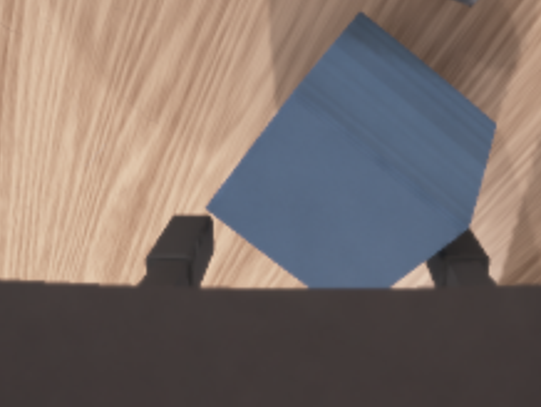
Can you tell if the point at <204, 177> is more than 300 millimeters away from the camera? no
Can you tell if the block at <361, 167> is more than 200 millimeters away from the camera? no
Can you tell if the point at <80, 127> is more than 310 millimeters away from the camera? no
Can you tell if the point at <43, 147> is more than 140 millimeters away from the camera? yes
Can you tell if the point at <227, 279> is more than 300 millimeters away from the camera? no
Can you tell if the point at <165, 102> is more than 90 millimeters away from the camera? yes
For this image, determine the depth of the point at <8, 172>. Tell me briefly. Close to 231 millimeters.
